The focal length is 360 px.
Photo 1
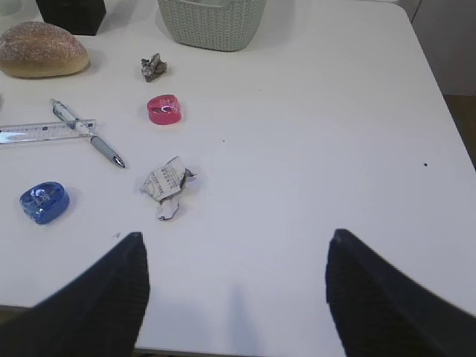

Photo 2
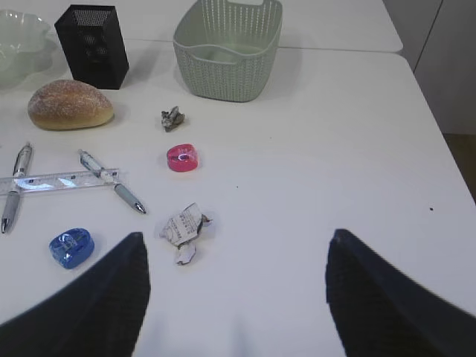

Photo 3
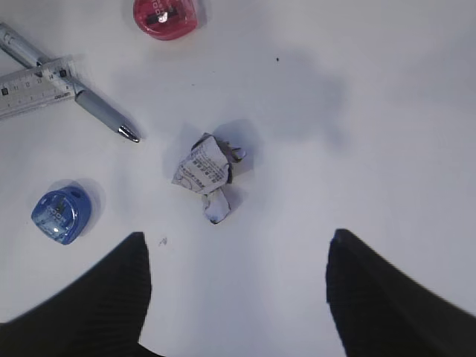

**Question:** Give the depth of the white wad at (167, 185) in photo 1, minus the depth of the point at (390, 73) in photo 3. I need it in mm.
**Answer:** 127 millimeters

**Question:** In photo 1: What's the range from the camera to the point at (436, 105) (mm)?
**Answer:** Approx. 498 millimeters

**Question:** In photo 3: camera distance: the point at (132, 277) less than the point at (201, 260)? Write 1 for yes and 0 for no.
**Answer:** 1

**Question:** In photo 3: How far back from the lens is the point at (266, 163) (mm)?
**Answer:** Approx. 271 millimeters

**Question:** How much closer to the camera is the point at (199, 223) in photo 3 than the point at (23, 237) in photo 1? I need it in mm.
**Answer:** 70 millimeters

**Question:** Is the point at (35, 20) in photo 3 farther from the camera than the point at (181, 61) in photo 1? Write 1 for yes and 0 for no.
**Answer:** 0

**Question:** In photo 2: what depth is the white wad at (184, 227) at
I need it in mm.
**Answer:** Approx. 405 millimeters

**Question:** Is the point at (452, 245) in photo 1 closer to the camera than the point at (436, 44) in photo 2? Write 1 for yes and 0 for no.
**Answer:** 1

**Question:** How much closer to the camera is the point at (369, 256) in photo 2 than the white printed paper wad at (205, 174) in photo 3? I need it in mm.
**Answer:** 161 millimeters

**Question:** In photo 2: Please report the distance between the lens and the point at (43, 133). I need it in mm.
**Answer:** Approx. 535 millimeters

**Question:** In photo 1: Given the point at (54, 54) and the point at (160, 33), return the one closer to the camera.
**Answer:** The point at (54, 54)

